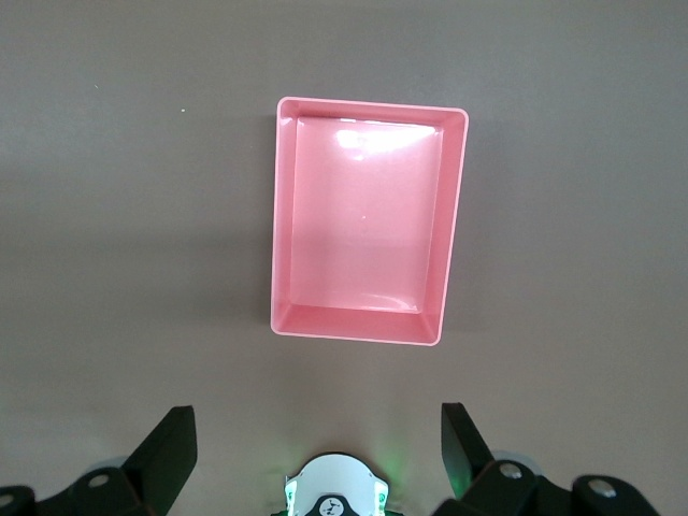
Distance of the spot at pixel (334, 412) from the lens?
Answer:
About 73.4 cm
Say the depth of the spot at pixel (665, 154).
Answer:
About 61.1 cm
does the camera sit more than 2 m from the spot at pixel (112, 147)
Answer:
Nope
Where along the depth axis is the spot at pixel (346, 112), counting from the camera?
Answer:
About 57.9 cm
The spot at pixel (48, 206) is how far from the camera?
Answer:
About 66.4 cm
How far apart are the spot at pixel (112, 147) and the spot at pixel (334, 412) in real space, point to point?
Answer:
About 56.7 cm
